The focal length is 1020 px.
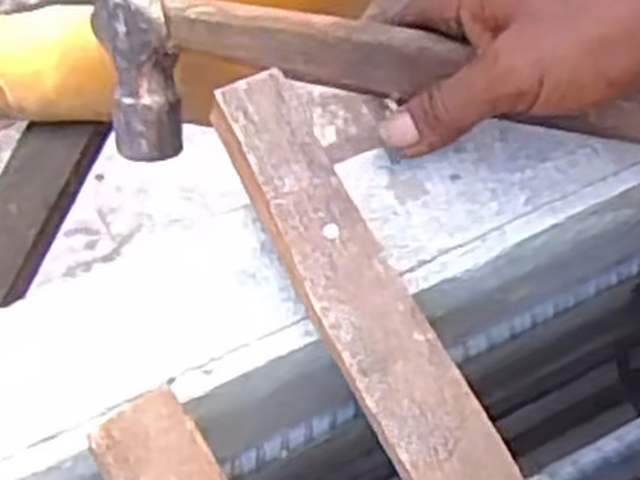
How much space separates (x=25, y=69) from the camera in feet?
2.697

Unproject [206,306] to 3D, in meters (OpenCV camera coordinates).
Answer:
(-0.043, 0.025, 0.387)

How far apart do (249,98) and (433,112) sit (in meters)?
0.072

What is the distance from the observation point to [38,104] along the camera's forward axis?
841 millimetres

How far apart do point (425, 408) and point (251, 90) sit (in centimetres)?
14.4

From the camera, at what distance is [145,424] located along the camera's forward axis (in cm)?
33.2

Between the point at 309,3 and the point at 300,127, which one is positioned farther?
the point at 309,3

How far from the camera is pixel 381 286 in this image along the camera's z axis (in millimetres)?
368

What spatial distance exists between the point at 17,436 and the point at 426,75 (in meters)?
0.208

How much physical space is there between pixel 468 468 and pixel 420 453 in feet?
0.055

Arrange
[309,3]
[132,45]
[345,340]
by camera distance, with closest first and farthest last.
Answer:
1. [345,340]
2. [132,45]
3. [309,3]

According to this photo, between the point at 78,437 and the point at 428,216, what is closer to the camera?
the point at 78,437

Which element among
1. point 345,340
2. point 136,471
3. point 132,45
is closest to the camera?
point 136,471

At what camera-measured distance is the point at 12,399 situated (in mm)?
367

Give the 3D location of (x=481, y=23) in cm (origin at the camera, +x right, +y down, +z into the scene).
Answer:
(6.1, -8.1, 38.6)

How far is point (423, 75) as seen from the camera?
0.413m

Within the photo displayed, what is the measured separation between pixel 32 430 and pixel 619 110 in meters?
0.246

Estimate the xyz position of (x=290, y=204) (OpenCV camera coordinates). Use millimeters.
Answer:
(-11, -13, 383)

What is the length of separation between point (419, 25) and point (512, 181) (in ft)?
0.240

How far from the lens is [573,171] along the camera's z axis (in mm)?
409

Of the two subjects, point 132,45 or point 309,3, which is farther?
point 309,3

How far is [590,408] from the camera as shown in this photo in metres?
0.614

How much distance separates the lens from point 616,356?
0.616m
